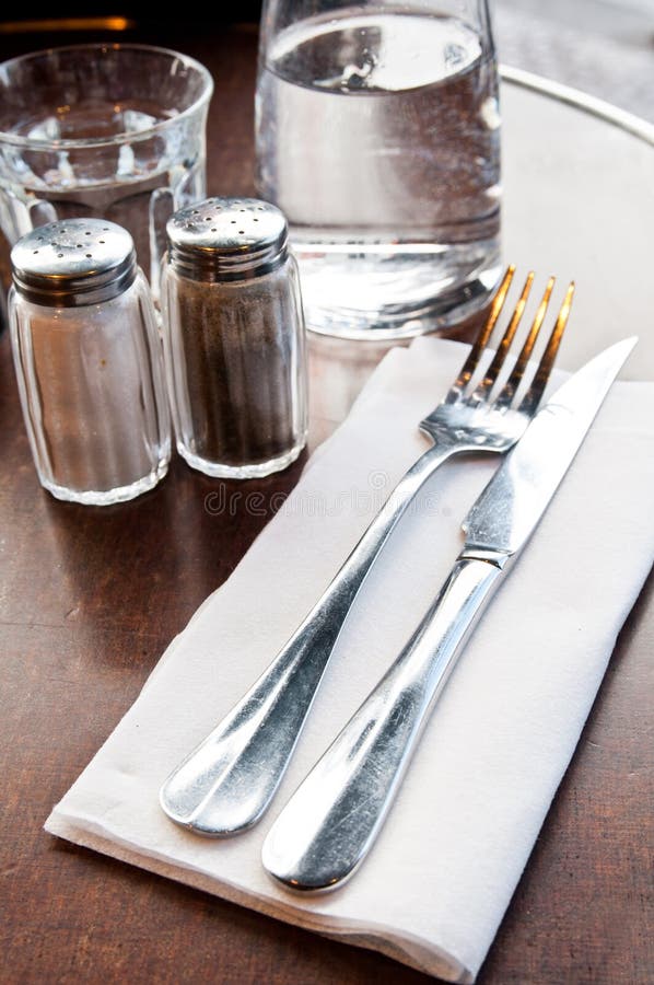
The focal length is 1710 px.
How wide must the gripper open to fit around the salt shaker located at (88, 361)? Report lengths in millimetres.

Maybe 42 mm.

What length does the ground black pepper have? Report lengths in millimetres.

Estimated 83 mm.

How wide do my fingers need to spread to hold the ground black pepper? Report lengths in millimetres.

Best guess: 41 mm.

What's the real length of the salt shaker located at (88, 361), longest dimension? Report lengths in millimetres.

I make the salt shaker located at (88, 361) about 83 mm.

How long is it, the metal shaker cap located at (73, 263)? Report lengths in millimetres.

I'd guess 35 mm.

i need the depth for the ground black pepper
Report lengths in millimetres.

The depth is 506 mm.

